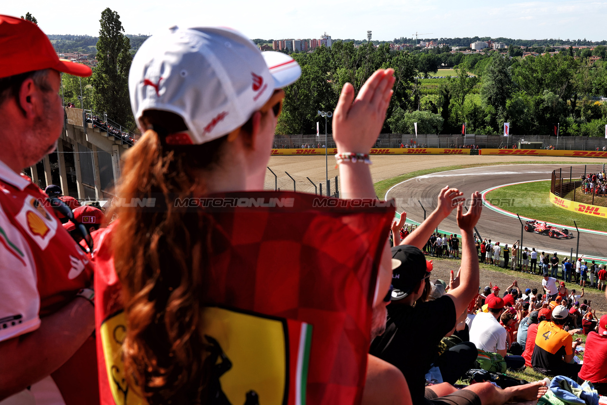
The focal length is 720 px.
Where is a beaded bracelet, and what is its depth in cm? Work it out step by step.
Location: (352, 158)
Opposite edges: (335, 158), (370, 160)
Apparent size = sqrt((370 - 335)^2 + (160 - 158)^2) = 35 px
Real size: about 5.6 cm
Distance from the camera = focal length * real size / apparent size = 720 * 5.6 / 35 = 115.2 cm
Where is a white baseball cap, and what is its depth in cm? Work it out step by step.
Location: (206, 78)
Opposite edges: (129, 79), (299, 75)
Apparent size = sqrt((299 - 129)^2 + (79 - 75)^2) = 170 px
Real size: about 26.7 cm
Distance from the camera = focal length * real size / apparent size = 720 * 26.7 / 170 = 113.1 cm
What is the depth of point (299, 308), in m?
1.11
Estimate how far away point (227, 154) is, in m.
1.12
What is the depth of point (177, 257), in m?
1.11
